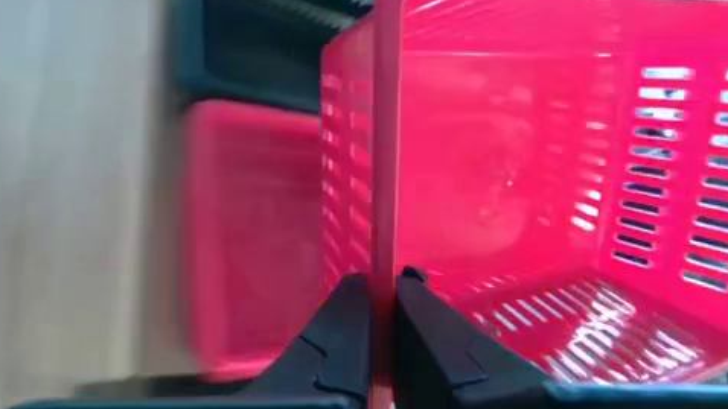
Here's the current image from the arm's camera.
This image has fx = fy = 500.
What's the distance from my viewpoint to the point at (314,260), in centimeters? Close to 28.3cm.
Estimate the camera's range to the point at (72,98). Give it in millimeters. Its depth is about 374mm.
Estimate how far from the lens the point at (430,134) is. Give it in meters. About 0.204m.
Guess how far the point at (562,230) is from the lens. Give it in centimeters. Depth: 23.1cm.
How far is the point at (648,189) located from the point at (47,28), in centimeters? Roughly 42.9cm in a straight line.
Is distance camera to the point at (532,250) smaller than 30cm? Yes
